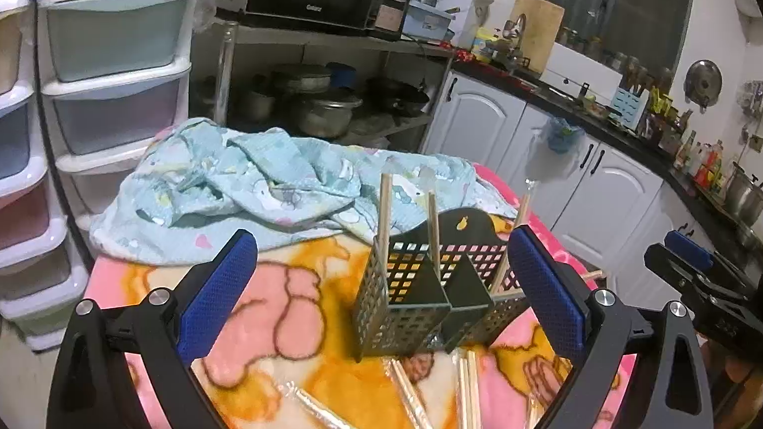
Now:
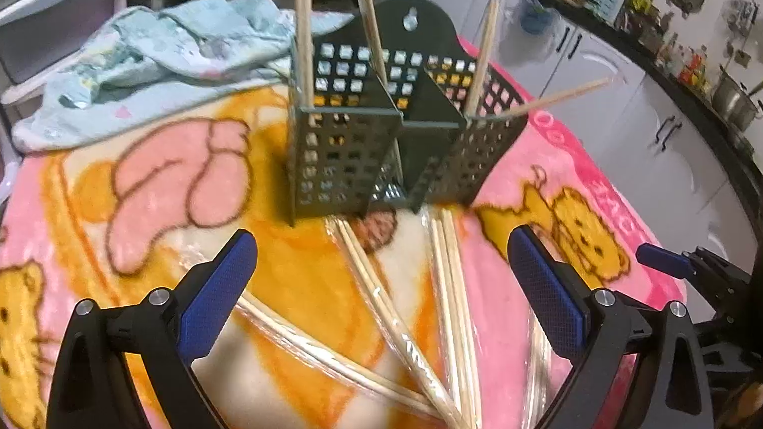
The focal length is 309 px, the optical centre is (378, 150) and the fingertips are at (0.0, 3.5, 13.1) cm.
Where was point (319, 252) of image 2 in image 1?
[378, 382]
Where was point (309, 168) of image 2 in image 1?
[379, 332]
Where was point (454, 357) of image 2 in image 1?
out of view
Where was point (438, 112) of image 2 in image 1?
[473, 291]
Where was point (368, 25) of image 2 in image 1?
[431, 231]
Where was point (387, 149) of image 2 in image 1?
[437, 322]
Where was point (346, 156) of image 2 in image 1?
[408, 327]
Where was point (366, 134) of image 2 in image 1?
[425, 316]
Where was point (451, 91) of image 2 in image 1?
[484, 265]
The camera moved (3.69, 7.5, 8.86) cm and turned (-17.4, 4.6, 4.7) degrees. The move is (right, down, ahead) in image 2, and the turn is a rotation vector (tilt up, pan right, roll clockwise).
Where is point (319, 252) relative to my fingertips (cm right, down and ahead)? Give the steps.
Match in image 1: (378, 382)
Lens distortion: too large to triangulate
Depth ≈ 21.8 cm
Right of the camera ≈ -4.3 cm
Down from the camera ≈ 7.6 cm
From the fingertips = (right, down, depth) - fingertips = (-4.3, 7.6, 21.8) - (0.0, 3.5, 13.1) = (-4.3, 4.1, 8.7) cm
If I closed now, would that point be between the fingertips? no
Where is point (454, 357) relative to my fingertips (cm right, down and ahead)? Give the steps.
Match in image 1: out of view, so can't triangulate
Depth ≈ 17.2 cm
Right of the camera ≈ 5.3 cm
Down from the camera ≈ 14.3 cm
From the fingertips = (right, down, depth) - fingertips = (5.3, 14.3, 17.2) - (0.0, 3.5, 13.1) = (5.3, 10.8, 4.1) cm
If I closed now, would that point be between the fingertips? no
